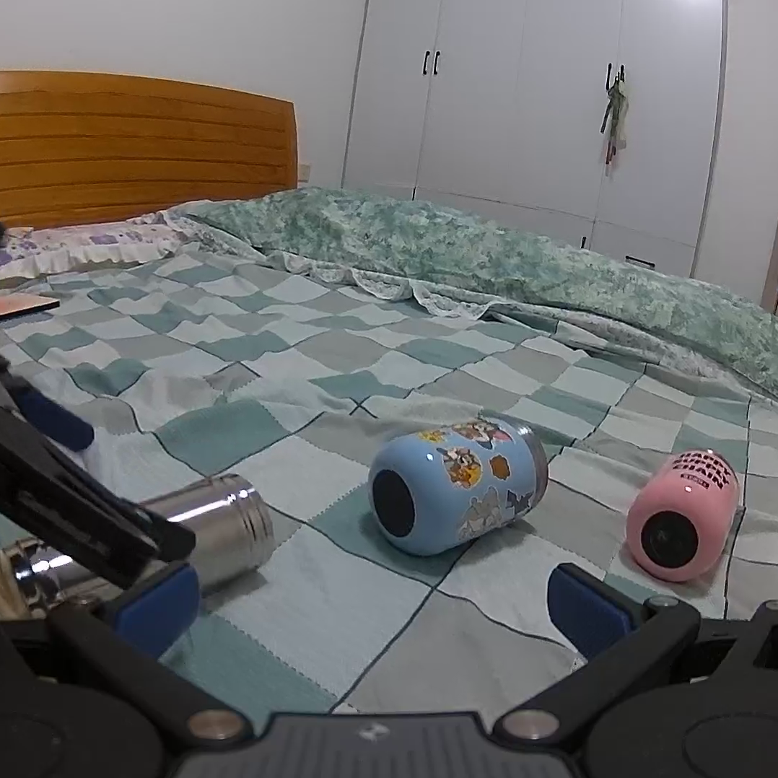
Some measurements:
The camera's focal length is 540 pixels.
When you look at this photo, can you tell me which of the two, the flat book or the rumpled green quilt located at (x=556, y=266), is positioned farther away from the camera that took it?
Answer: rumpled green quilt
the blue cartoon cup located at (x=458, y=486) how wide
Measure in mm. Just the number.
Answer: 80
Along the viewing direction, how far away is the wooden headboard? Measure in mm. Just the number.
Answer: 1329
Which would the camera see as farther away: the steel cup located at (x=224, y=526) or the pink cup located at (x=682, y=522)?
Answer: pink cup
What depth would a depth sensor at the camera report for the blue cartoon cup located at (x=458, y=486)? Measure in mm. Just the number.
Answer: 335
